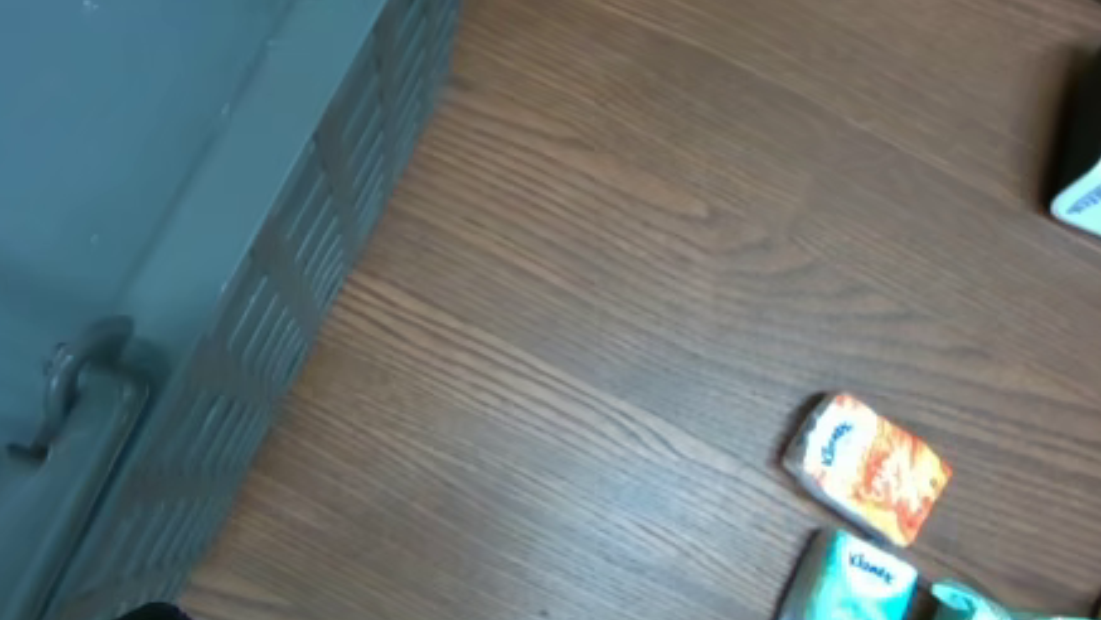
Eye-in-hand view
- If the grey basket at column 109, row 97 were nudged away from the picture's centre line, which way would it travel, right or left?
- Left
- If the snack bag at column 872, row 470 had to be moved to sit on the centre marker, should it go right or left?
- Left
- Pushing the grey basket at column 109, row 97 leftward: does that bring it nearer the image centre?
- No
